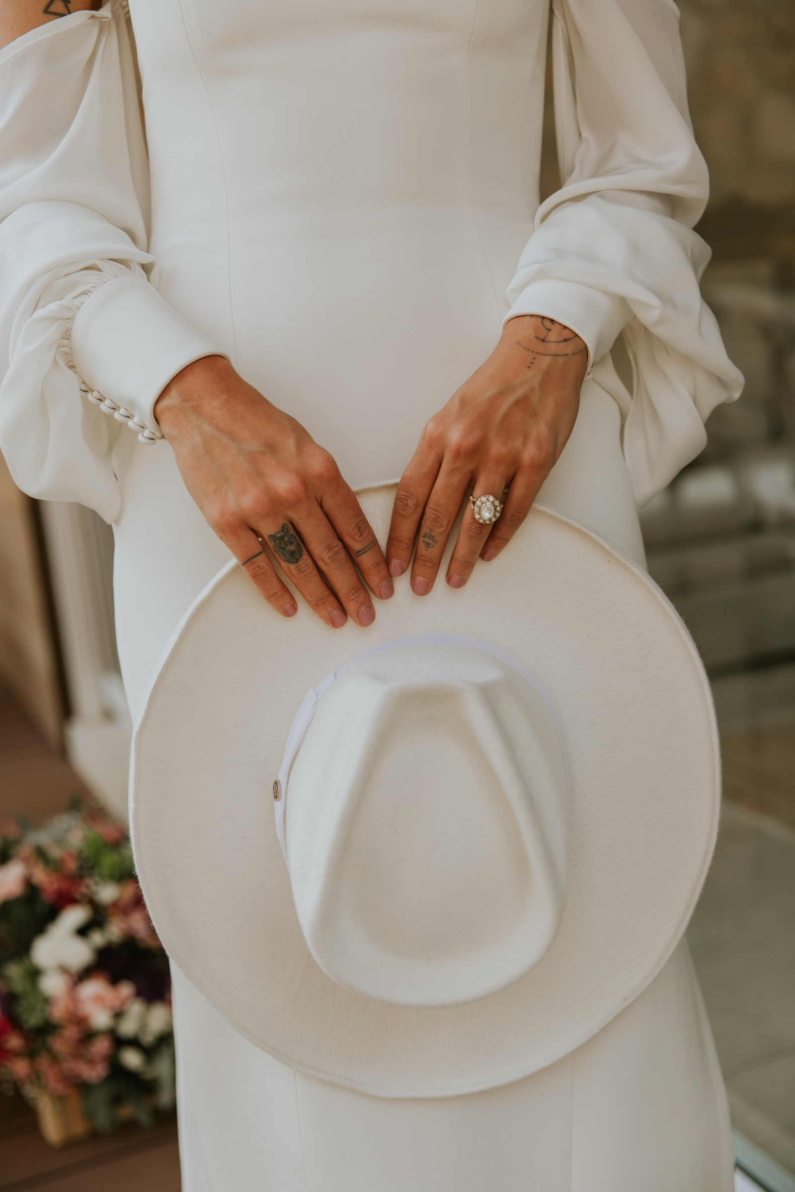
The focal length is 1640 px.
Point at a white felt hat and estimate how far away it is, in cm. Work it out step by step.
Pixel: (432, 814)
Edge pixels: (155, 919), (708, 705)
Size in the image = √((708 - 155)² + (919 - 705)²) = 593 px
Actual size ≈ 35.6 cm
Distance from the camera = focal length × actual size / size in the image = 1640 × 35.6 / 593 = 98.5 cm
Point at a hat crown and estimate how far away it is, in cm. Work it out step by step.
Pixel: (429, 826)
Edge pixels: (422, 1005), (433, 644)
Size in the image = √((433 - 422)² + (1005 - 644)²) = 361 px
Actual size ≈ 20.4 cm
Distance from the camera = focal length × actual size / size in the image = 1640 × 20.4 / 361 = 92.7 cm
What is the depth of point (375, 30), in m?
1.02
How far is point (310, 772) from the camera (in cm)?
93.0
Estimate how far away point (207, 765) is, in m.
0.98
